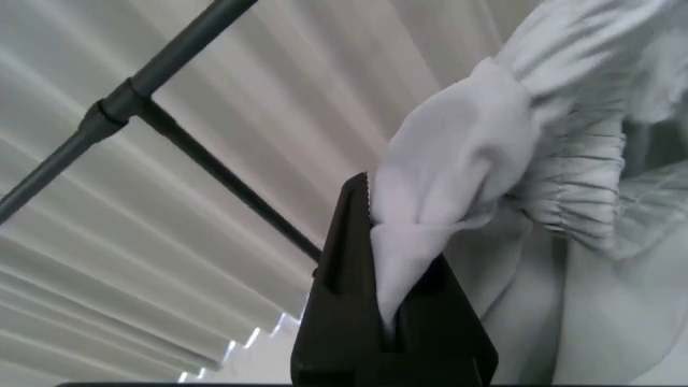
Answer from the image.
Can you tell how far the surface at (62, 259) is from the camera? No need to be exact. That's 118 cm.
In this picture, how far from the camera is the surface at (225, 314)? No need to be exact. That's 151 cm.
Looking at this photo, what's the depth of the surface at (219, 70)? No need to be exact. It's 94 cm away.
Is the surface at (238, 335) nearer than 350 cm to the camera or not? yes
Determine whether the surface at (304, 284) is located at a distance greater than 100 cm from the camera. yes
